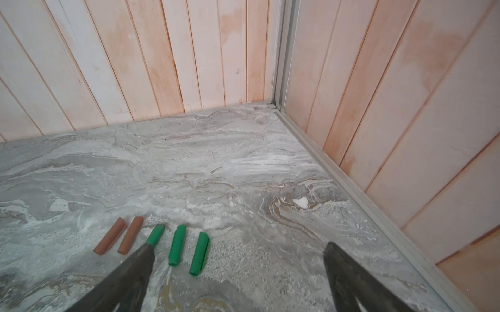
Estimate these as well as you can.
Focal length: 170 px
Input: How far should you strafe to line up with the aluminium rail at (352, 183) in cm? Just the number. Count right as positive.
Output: 18.9
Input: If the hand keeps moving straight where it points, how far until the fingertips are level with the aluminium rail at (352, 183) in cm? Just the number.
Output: 18.3
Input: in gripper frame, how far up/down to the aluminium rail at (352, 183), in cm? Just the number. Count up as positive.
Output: -8.7
